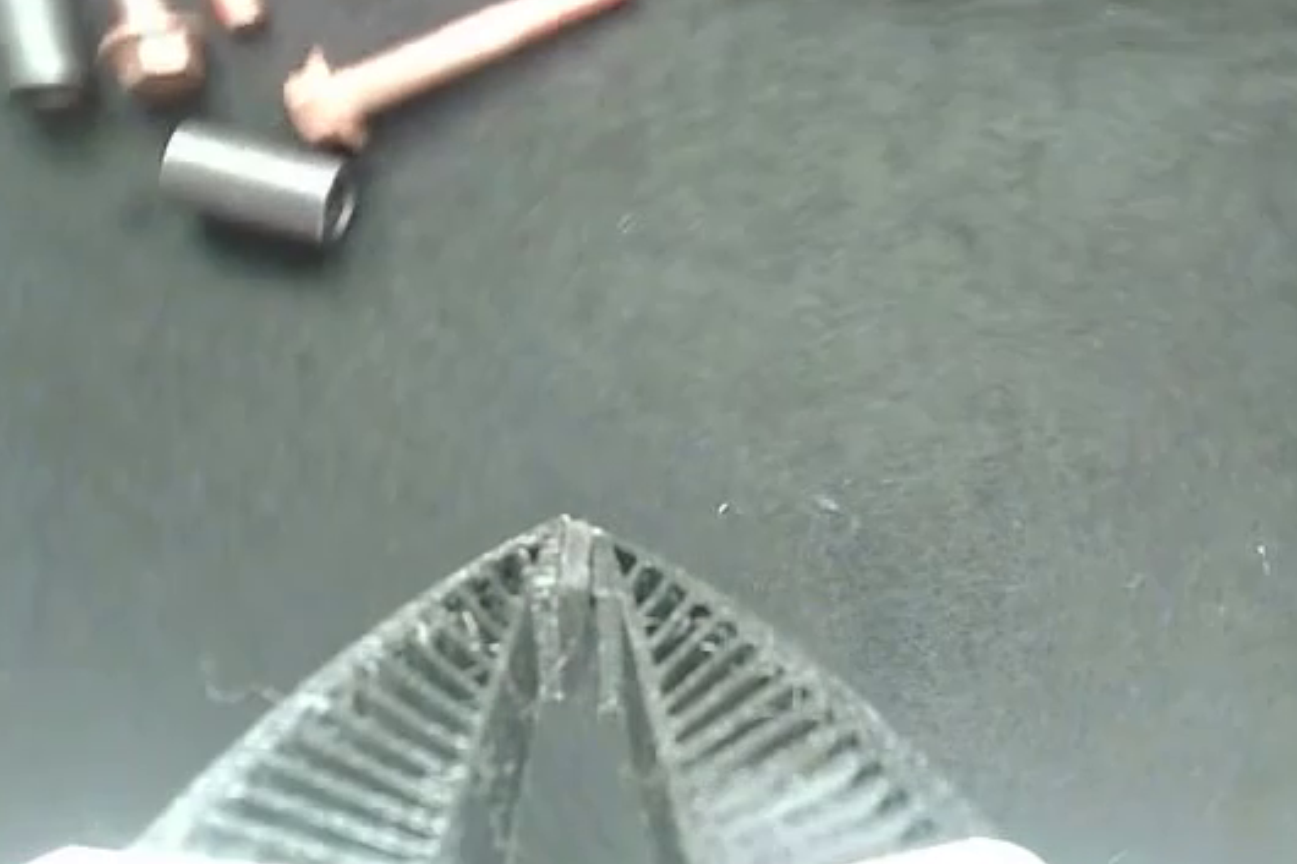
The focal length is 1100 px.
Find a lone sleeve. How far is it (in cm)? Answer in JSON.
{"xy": [255, 187], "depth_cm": 22.4}
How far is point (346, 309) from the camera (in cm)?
23.3
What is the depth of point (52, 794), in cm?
23.9
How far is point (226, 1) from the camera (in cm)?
22.6
